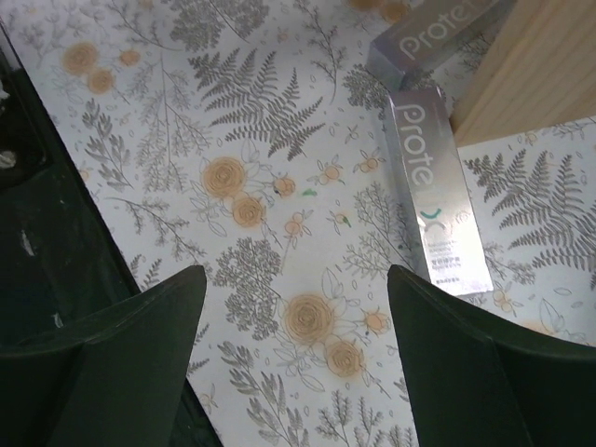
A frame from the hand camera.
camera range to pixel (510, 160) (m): 0.316
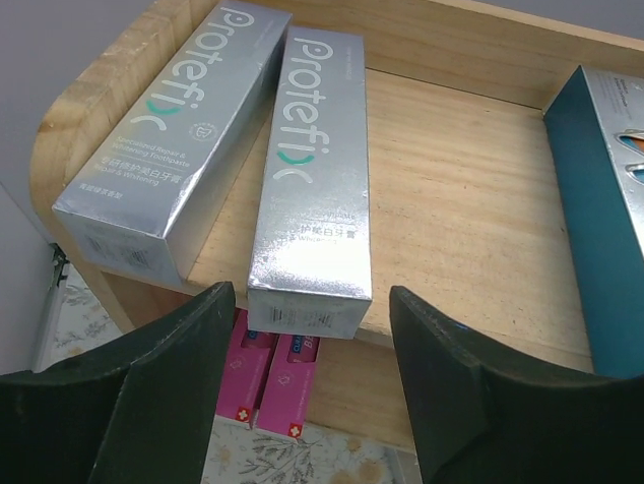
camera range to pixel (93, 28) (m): 0.385
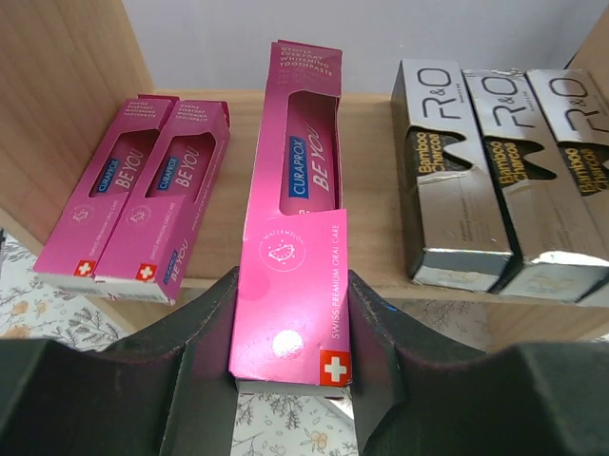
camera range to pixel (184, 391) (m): 0.069
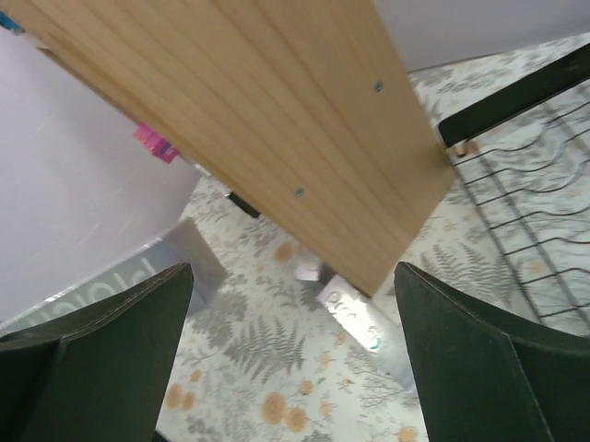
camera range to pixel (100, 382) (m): 0.080
